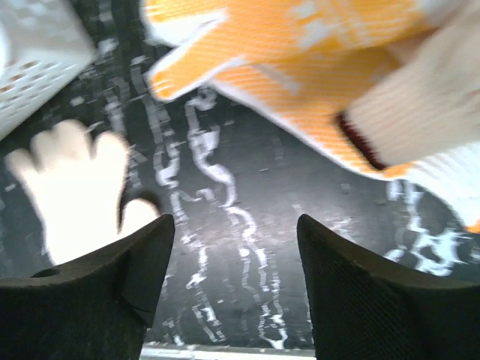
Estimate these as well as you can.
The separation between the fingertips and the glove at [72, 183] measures twenty centimetres.
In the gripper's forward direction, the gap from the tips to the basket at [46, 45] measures eleven centimetres.
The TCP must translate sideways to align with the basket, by twelve centimetres to the left.
